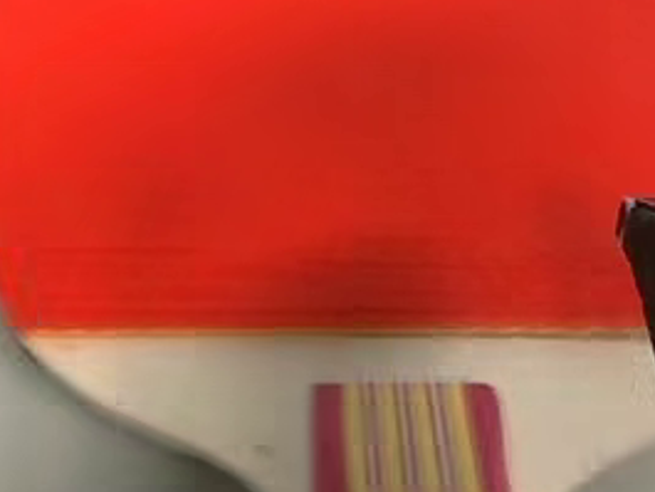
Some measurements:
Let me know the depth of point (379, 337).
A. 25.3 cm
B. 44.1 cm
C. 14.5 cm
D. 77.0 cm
C
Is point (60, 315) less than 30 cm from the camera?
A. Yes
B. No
A
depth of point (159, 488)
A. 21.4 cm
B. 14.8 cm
B
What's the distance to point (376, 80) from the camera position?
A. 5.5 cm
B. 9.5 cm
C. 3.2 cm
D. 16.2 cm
D
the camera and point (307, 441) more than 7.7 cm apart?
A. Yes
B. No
A
